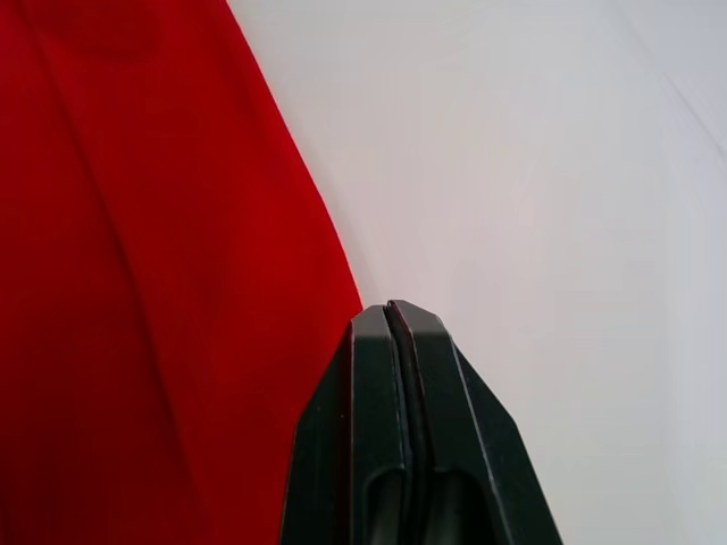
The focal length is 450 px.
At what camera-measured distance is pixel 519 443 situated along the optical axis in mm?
61

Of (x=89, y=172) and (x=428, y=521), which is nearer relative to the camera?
(x=428, y=521)

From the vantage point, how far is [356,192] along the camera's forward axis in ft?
0.56

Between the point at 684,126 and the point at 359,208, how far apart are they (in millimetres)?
203

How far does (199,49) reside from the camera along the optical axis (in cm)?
16.5

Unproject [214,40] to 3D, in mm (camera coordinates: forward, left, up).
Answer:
(168, 57, 87)

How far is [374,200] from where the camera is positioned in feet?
0.56

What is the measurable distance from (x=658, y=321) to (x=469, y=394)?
16.8cm

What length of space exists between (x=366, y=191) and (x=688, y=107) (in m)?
0.21

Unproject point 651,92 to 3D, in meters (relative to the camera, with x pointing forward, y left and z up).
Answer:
(0.245, -0.162, 0.098)

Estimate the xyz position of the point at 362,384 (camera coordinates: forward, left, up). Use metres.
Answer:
(0.065, 0.000, -0.017)

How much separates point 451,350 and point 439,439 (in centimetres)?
1.6

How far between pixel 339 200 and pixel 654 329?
0.478 ft

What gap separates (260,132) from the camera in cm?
16.1

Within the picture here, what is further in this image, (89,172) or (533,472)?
(89,172)

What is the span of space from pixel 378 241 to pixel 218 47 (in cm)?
9.6

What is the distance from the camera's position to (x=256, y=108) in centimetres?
16.4

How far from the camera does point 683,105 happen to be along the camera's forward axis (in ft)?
0.81

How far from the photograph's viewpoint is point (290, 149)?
0.533 ft

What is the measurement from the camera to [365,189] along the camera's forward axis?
0.17 metres
